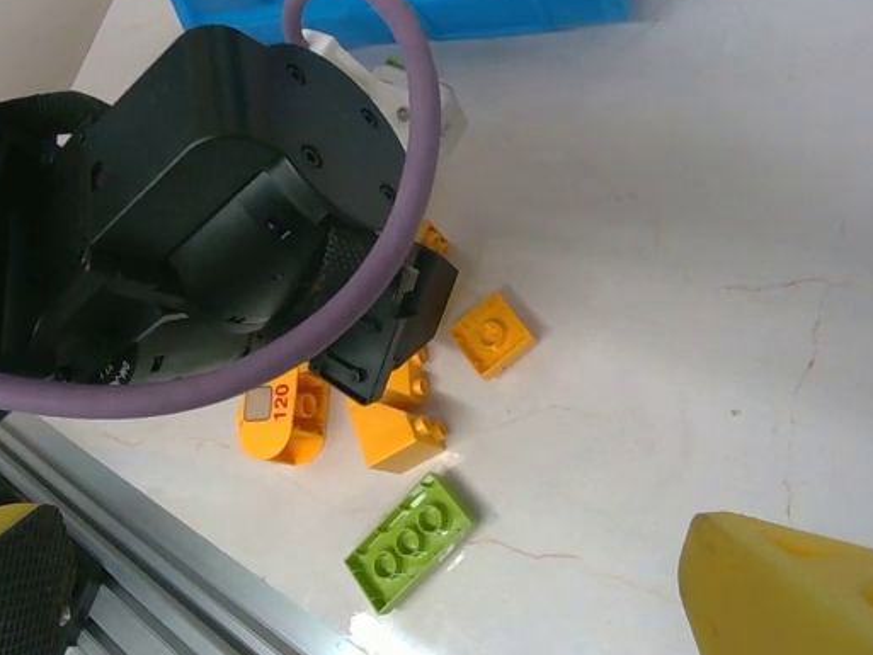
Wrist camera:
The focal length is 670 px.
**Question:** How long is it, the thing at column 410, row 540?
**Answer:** around 67 millimeters

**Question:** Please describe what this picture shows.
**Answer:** A black robotic gripper and a purple cable or tube are seen above a pale surface with orange and green toy bricks, with part of a blue object at the top edge.

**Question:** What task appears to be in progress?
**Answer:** Picking up or sorting toy bricks.

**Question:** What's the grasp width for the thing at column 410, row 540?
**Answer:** My estimate is 35 millimeters.

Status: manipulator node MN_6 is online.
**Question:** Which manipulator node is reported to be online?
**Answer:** The manipulator node reported to be online is MN_6.

